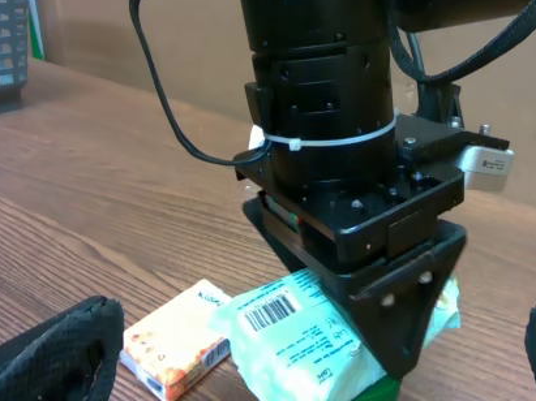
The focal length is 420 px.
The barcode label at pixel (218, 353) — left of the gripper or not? Yes
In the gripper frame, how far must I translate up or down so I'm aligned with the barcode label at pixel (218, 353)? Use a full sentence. Viewed through the wrist-mounted camera, the barcode label at pixel (218, 353) is displaced vertically from the gripper's boresight by 16 centimetres down.
